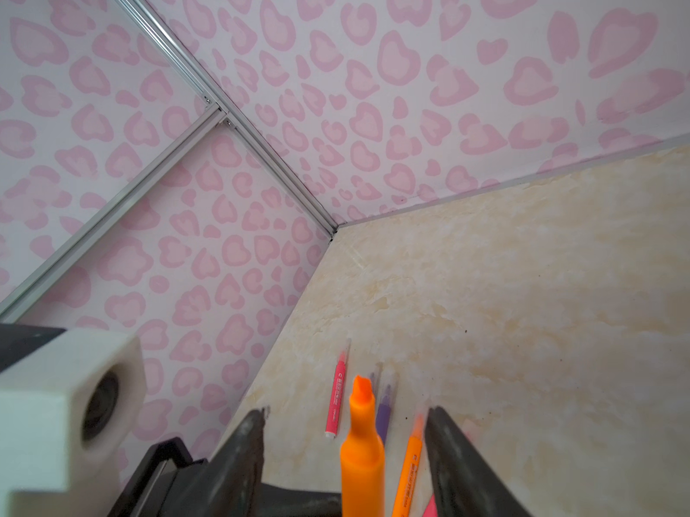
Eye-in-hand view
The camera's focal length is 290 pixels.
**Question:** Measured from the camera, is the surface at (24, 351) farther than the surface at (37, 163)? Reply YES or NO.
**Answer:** NO

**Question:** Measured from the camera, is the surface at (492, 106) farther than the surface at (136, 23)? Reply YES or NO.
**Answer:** NO

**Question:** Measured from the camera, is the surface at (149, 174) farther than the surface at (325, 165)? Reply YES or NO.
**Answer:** NO

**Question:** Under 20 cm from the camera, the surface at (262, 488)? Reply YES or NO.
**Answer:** YES

